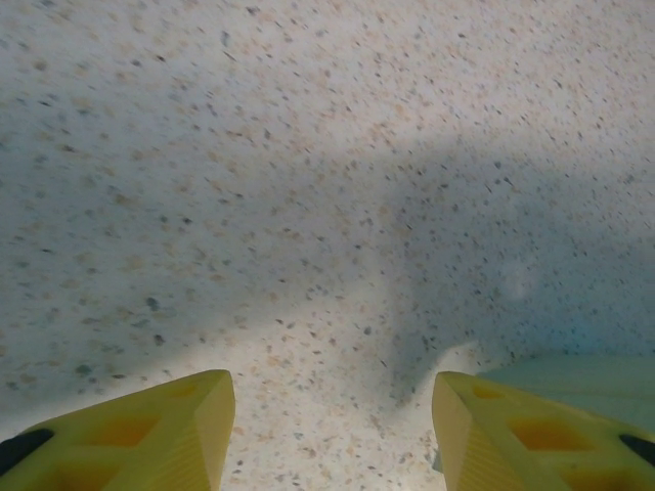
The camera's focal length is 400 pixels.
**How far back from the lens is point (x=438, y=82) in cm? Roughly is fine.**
19 cm

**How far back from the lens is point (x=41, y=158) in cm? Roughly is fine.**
12 cm

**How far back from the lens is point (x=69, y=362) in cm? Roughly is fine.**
12 cm

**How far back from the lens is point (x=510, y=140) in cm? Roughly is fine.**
21 cm

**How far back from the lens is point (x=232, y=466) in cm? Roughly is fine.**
13 cm

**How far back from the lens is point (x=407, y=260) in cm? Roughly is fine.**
17 cm

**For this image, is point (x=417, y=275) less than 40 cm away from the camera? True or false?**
true

